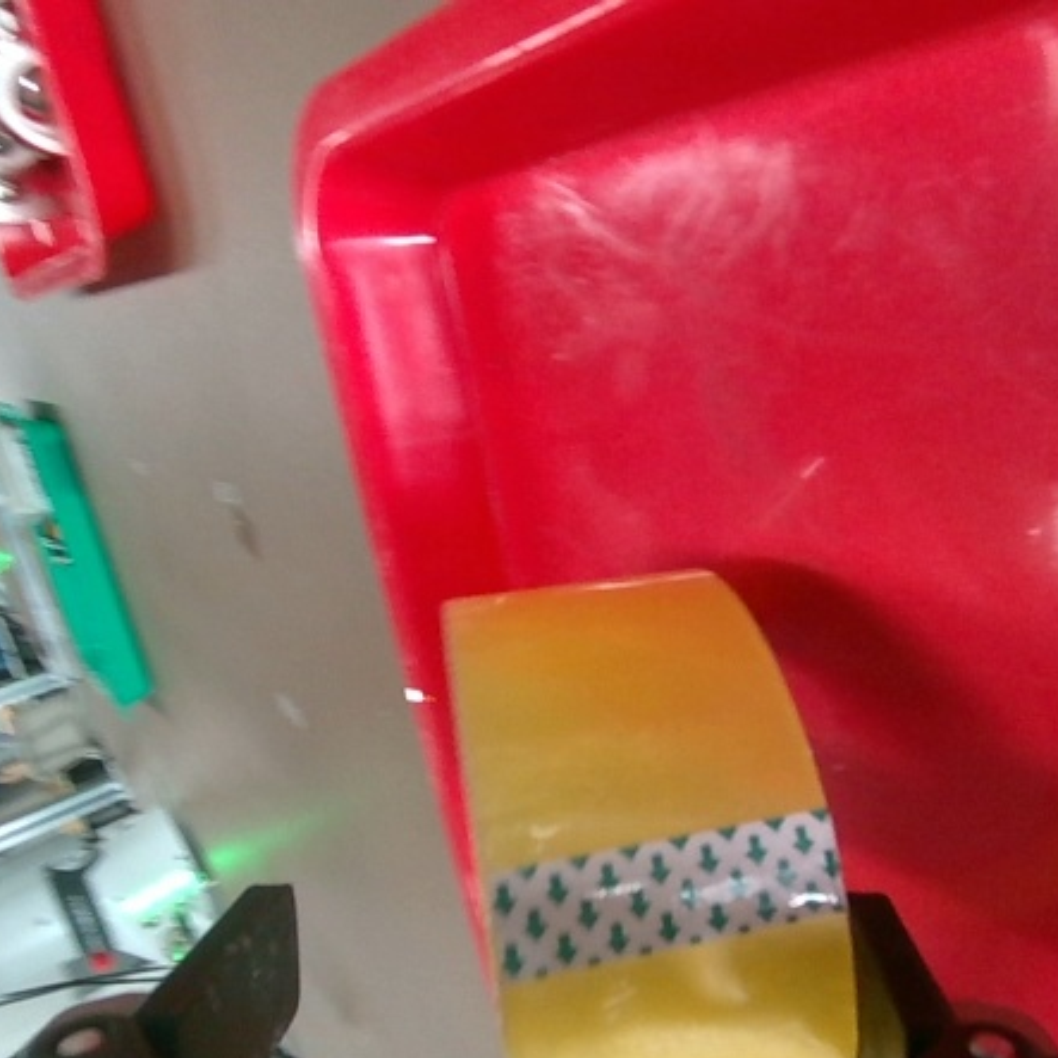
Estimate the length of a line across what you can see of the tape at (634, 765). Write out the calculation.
True span: about 4.9 cm
Edge pixels: (486, 896), (835, 842)
Span in pixels = sqrt((835 - 486)^2 + (896 - 842)^2) = 353 px
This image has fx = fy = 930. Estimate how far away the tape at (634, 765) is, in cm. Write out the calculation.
Distance = focal length * true span / span in pixels = 930 * 4.9 / 353 = 12.9 cm
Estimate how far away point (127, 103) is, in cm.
39.9
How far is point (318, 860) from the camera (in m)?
0.610
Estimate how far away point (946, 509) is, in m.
0.149
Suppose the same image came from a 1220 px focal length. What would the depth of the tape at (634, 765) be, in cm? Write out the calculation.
Distance = focal length * true span / span in pixels = 1220 * 4.9 / 353 = 16.9 cm
